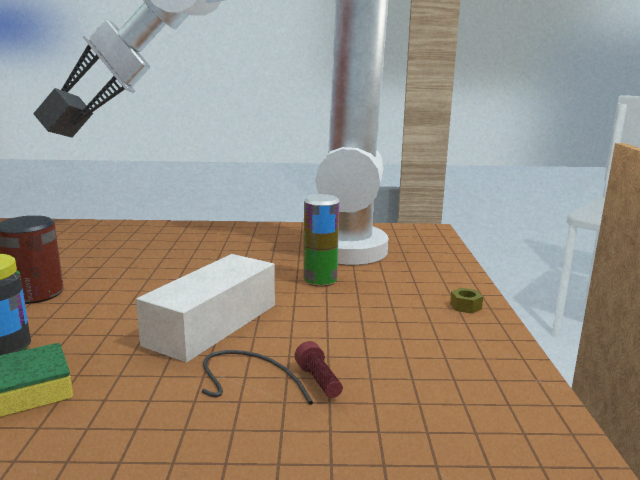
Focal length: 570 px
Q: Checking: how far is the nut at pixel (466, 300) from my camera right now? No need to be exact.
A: 31 inches.
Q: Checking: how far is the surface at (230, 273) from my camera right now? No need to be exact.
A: 30 inches.
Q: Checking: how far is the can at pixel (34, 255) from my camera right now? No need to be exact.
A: 31 inches.
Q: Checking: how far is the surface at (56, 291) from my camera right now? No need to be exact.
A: 32 inches.
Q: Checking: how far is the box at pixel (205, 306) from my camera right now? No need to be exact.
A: 26 inches.
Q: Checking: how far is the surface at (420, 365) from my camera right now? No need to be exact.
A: 26 inches.
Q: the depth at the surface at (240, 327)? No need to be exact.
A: 29 inches.
